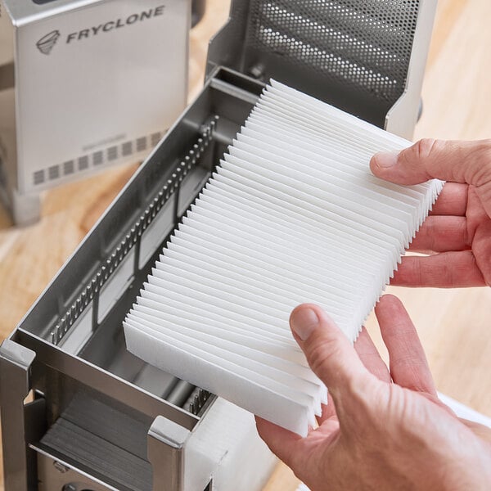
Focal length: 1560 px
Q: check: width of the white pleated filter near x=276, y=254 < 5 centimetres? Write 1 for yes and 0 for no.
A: 0
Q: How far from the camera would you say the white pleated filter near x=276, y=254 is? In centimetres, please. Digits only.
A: 87
